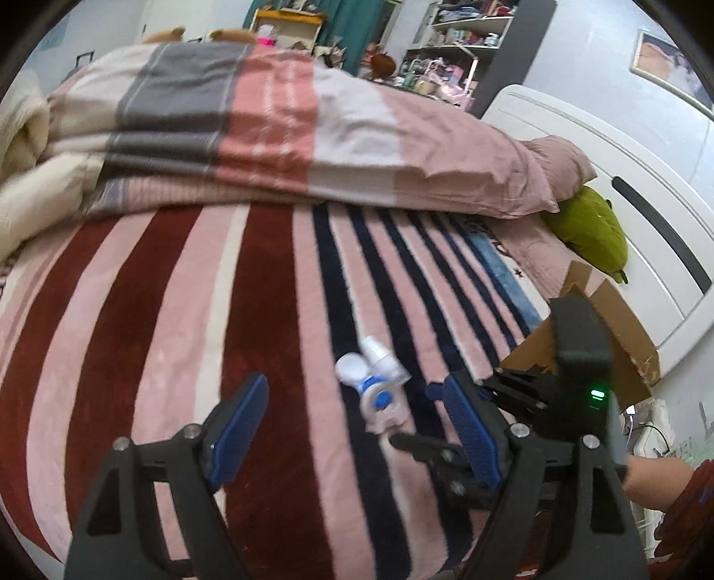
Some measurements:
Measured from the camera, the point at (393, 351) is 28.9 centimetres away.
From the point at (339, 159) to the point at (503, 398) it is 40.1 centimetres.
In this image, the depth of the point at (334, 492) is roughly 17.1 centimetres.
Measured from the camera, the closer of the point at (339, 159) and the point at (503, 398) is the point at (503, 398).
